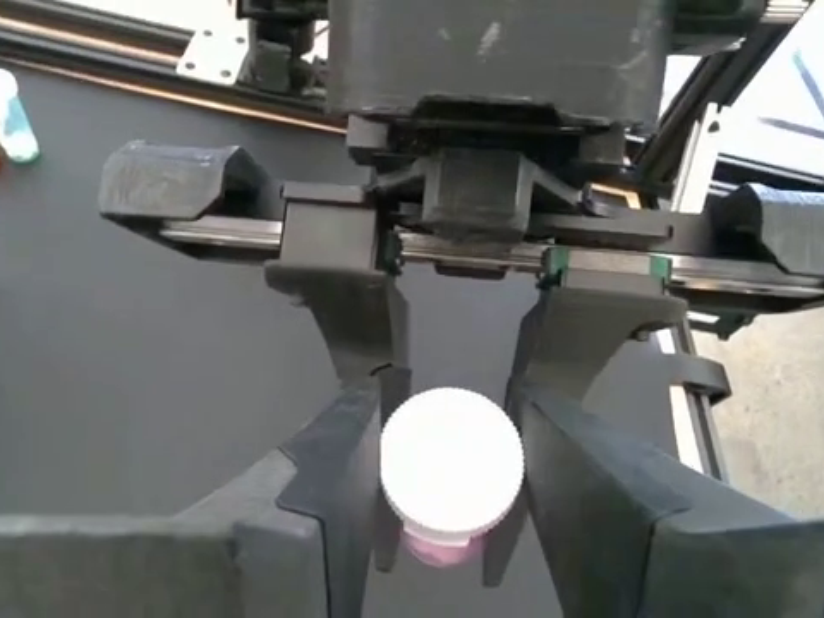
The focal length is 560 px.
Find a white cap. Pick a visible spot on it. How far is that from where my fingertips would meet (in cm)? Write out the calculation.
Where the fingertips would meet: at (445, 411), depth ≈ 11.0 cm
White cap: at (452, 447), depth ≈ 10.0 cm
Forward = object depth - fingertip depth = 10.0 - 11.0 = -1.0 cm
Right of the fingertips ≈ 0.0 cm
Down from the fingertips ≈ 0.5 cm
Total distance = sqrt(forward^2 + right^2 + down^2) = sqrt((-1.0)^2 + 0.0^2 + 0.5^2) = 1.1 cm
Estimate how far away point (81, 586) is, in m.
0.036
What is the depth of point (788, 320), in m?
1.591
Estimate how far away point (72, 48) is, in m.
0.475
